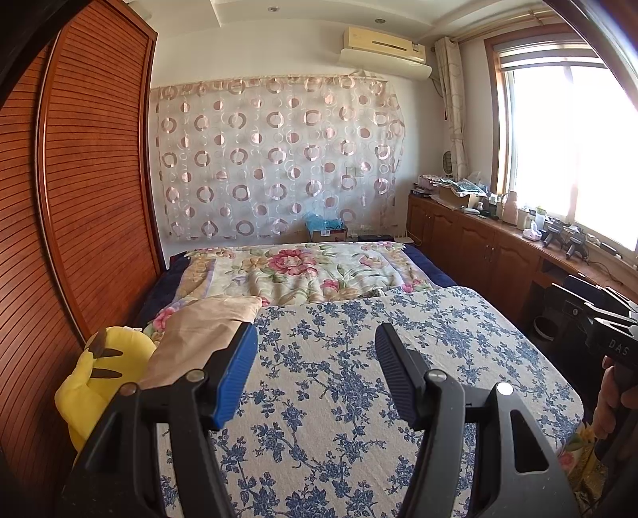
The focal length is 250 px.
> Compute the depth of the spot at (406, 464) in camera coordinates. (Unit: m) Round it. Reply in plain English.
It's about 0.2 meters away.
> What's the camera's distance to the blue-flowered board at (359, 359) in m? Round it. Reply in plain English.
I'd say 0.4 meters.
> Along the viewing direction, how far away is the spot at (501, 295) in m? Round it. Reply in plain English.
I'd say 1.2 meters.
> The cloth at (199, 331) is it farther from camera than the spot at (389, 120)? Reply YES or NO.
NO
